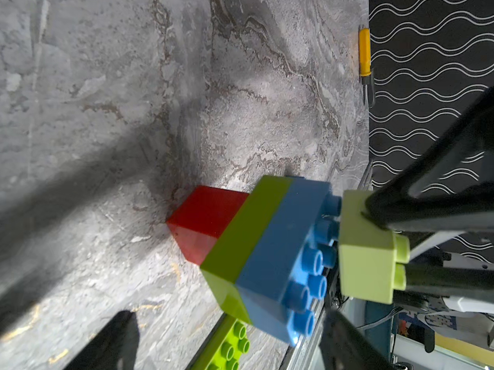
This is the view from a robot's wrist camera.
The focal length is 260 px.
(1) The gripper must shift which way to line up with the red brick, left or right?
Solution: Going by the photo, left.
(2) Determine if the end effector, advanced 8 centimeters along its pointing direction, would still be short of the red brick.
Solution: No
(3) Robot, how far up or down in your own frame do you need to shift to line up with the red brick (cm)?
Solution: That's 0.7 centimeters up, gripper frame.
